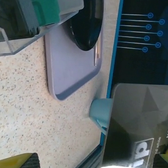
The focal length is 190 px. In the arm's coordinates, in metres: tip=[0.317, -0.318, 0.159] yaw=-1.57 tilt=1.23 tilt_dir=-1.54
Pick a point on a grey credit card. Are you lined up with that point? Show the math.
Grey credit card: at (143, 123)
Spot straight below the gripper: (95, 163)
Offset right in the image ≈ 0.019 m
Offset up in the image ≈ 0.015 m
Image right, in the arm's axes = (cos(yaw), sin(yaw)) = (cos(-1.57), sin(-1.57)) = (0.001, -1.000)
Image up, in the arm's axes = (-sin(yaw), cos(yaw)) = (1.000, 0.001)
Move = offset right · image right + offset up · image up = 0.019 · (0.001, -1.000) + 0.015 · (1.000, 0.001) = (0.015, -0.019) m
New position = tip + move = (0.317, -0.318) + (0.015, -0.019) = (0.332, -0.337) m
Distance to move = √(0.015² + (-0.019)²) = 0.024 m
Lined up (within 0.02 m)? 0.024 ≥ 0.02, so no
